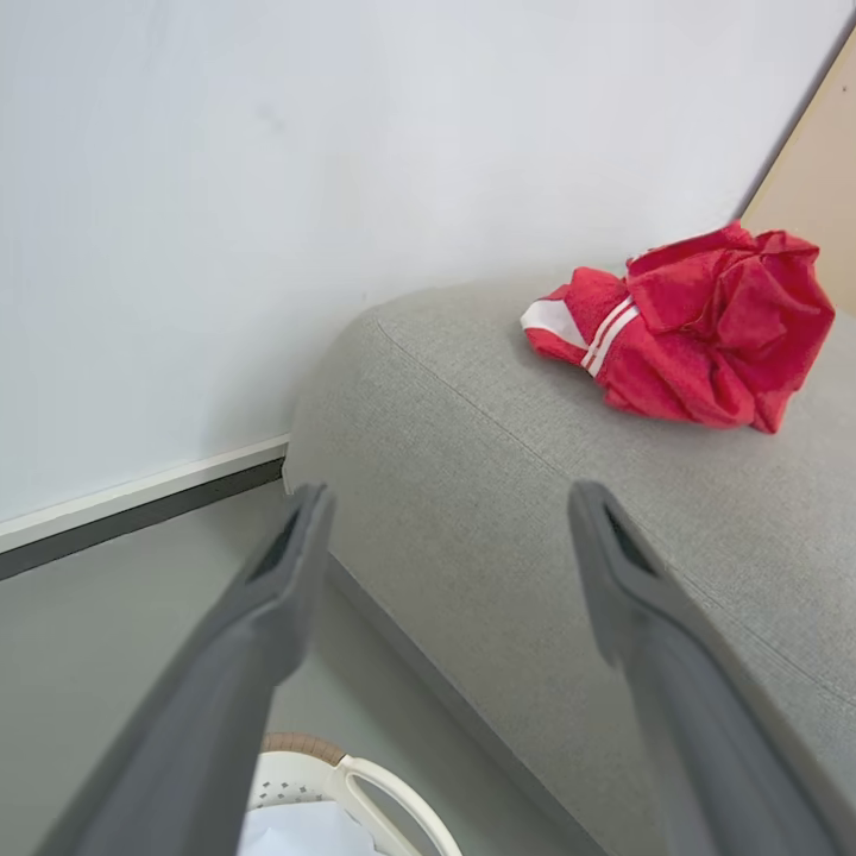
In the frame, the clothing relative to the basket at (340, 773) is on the right.
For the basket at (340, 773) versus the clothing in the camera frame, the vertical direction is down.
